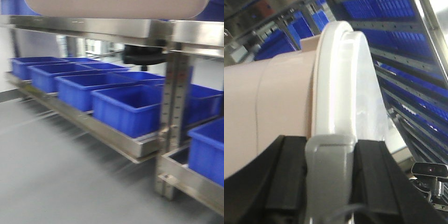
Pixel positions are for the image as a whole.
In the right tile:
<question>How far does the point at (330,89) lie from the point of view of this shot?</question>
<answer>approx. 11.8 centimetres</answer>
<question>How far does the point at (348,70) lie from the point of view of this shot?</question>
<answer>approx. 13.0 centimetres</answer>
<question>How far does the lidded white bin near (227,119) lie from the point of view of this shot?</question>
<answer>approx. 15.6 centimetres</answer>
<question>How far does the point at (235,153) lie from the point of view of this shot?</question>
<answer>approx. 15.5 centimetres</answer>
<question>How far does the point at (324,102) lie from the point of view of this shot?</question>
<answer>approx. 11.6 centimetres</answer>
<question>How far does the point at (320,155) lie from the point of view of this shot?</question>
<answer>approx. 10.3 centimetres</answer>
